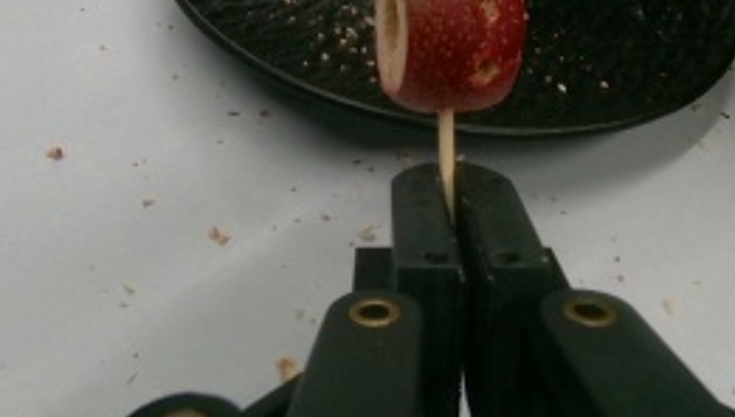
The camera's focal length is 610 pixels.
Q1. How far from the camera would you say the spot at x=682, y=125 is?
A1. The depth is 0.200 m.

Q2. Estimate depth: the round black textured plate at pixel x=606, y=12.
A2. The round black textured plate at pixel x=606, y=12 sits about 0.220 m away.

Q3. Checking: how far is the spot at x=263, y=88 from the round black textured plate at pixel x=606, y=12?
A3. Straight line: 0.129 m.

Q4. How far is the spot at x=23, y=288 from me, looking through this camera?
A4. The spot at x=23, y=288 sits about 0.145 m away.

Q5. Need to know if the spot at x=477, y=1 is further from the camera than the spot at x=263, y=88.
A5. No.

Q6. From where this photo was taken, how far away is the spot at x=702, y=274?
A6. About 0.162 m.

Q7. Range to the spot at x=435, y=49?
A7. Close to 0.080 m.

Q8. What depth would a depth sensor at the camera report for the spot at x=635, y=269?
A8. Close to 0.162 m.

